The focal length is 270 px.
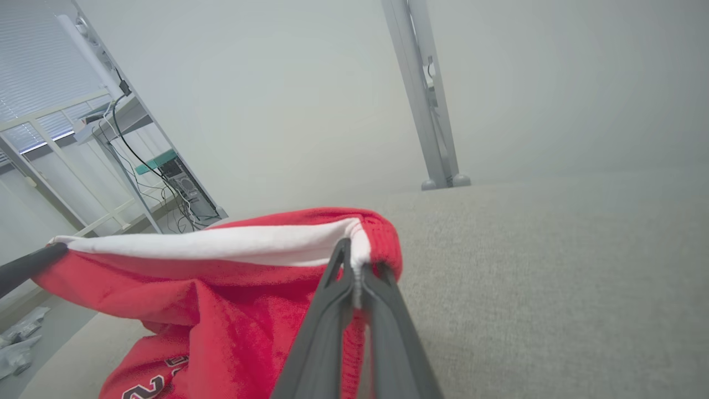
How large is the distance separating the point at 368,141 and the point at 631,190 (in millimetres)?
500

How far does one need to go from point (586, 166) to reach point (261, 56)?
74.8 cm

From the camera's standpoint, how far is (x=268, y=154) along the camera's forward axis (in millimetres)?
853

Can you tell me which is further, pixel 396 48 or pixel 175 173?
pixel 175 173

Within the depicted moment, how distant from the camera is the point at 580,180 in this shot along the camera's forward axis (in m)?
0.283

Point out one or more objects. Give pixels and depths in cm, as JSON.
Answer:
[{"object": "desk", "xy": [110, 116], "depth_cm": 99.7}]

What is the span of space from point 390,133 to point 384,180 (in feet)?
0.432

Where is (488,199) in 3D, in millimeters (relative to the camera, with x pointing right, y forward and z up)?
(158, 312, 0)

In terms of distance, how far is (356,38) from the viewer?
0.555 metres

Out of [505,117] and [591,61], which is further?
[505,117]

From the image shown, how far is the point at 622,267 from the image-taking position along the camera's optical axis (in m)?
0.177

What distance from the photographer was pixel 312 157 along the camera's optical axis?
2.551 feet

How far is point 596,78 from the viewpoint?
16.32 inches

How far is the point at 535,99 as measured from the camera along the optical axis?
1.549 ft

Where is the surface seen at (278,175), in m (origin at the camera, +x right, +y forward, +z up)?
(-0.235, 0.884, 0.077)

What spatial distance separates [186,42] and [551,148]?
3.105 feet

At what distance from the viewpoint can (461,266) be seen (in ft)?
0.753

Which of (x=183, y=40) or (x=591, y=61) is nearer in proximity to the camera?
(x=591, y=61)
